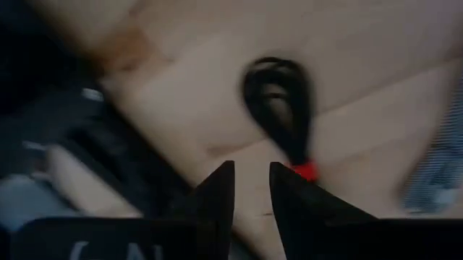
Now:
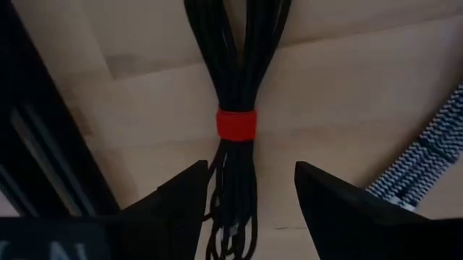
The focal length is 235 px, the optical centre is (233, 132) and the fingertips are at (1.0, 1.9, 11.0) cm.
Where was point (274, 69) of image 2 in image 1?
[318, 130]
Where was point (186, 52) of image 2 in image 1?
[253, 135]
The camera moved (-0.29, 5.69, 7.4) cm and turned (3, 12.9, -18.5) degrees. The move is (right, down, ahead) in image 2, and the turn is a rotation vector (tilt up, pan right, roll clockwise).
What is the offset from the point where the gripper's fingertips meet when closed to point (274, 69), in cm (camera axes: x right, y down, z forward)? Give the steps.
Same point in image 1: (318, 130)
Lens distortion: small
Corrected for the turn = (318, 130) rotated by (-3, -12.9, 18.5) degrees = (257, 159)
Shift in y = 159 - 69 = 90 px
Pixels from centre = 159 - 132 = 27 px
Depth = (focal length × move down - pixels from centre × move ahead) / shift = (235 × 5.69 - 27 × 7.4) / 90 = (1337.15 - 199.8) / 90 = 1137.35 / 90 = 12.6 cm
Right of the camera = (x - centre x) × depth / focal length = (274 - 233) × 12.6 / 235 = 2.2 cm
Down from the camera = (y - centre y) × depth / focal length = (69 - 132) × 12.6 / 235 = -3.4 cm
Offset = (right, down, depth) - fingertips = (2.2, -3.4, 12.6) - (1.0, 1.9, 11.0) = (1.2, -5.3, 1.6) cm
Between the fingers? no
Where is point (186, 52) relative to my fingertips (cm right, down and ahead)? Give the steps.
Same point in image 1: (253, 135)
Lens distortion: small
Corrected for the turn = (253, 135) rotated by (-3, -12.9, 18.5) degrees = (197, 145)
Shift in y = 145 - 52 = 93 px
Pixels from centre = 145 - 132 = 13 px
Depth = (focal length × move down - pixels from centre × move ahead) / shift = (235 × 5.69 - 13 × 7.4) / 93 = (1337.15 - 96.2) / 93 = 1240.95 / 93 = 13.3 cm
Right of the camera = (x - centre x) × depth / focal length = (186 - 233) × 13.3 / 235 = -2.7 cm
Down from the camera = (y - centre y) × depth / focal length = (52 - 132) × 13.3 / 235 = -4.5 cm
Offset = (right, down, depth) - fingertips = (-2.7, -4.5, 13.3) - (1.0, 1.9, 11.0) = (-3.7, -6.4, 2.3) cm
Between the fingers? no
